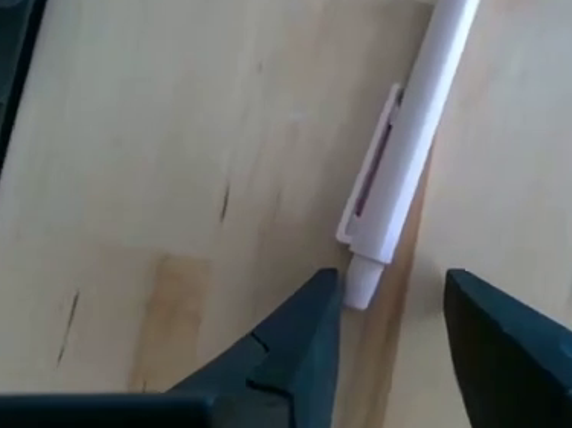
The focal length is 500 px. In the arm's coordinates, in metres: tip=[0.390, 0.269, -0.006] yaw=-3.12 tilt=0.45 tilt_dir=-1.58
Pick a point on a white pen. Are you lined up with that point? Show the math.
White pen: at (379, 203)
Going straight down, the gripper lands at: (398, 289)
Error right in the picture ≈ -0.005 m
Error up in the picture ≈ 0.019 m
Picture right, in the arm's axes = (cos(yaw), sin(yaw)) = (cos(-3.12), sin(-3.12)) = (-1.000, -0.022)
Picture up, in the arm's axes = (-sin(yaw), cos(yaw)) = (0.022, -1.000)
Move = error right × picture right + error up × picture up = -0.005 × (-1.000, -0.022) + 0.019 × (0.022, -1.000) = (0.005, -0.019) m
Target = tip + move = (0.390, 0.269) + (0.005, -0.019) = (0.395, 0.250) m
Distance to move = √(0.005² + (-0.019)²) = 0.01965 m
Lined up (within 0.02 m)? 0.01965 < 0.02, so yes
